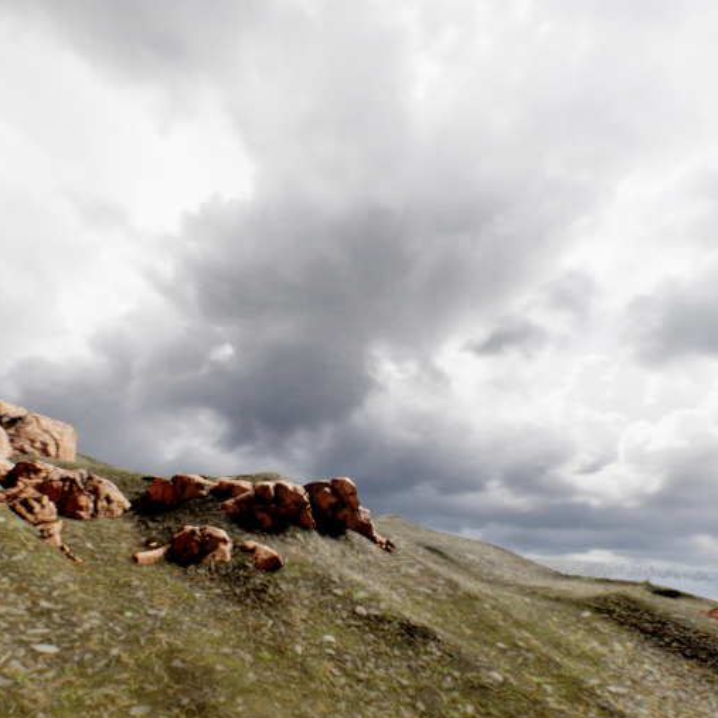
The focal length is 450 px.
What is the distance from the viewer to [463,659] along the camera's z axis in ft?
124

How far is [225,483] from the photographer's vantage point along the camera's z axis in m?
58.8

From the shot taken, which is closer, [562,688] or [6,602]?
[6,602]

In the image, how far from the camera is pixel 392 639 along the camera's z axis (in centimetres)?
3864

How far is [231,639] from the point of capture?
33.1 m

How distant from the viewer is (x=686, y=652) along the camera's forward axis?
49.1m

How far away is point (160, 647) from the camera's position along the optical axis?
30.2m

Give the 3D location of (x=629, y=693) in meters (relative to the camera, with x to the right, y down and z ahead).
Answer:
(24.12, 30.15, 38.77)

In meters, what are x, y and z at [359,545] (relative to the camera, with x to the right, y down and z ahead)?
(-0.09, 25.39, 58.48)

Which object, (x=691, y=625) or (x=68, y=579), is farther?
(x=691, y=625)

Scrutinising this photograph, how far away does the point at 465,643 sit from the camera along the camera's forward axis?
41.2 metres

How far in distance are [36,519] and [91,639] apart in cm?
1730

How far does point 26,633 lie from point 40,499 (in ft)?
59.0

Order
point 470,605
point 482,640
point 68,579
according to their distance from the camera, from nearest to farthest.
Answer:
point 68,579
point 482,640
point 470,605

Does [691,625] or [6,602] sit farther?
[691,625]

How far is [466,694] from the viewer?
33746mm

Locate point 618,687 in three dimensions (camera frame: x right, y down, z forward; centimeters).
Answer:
(2343, 3006, 3932)

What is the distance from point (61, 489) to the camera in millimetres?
48319

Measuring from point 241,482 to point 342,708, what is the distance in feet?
113

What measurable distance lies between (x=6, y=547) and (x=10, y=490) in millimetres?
9305

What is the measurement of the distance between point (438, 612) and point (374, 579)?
7.88 metres

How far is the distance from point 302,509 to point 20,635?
1286 inches

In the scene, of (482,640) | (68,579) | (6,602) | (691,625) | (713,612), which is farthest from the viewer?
(713,612)
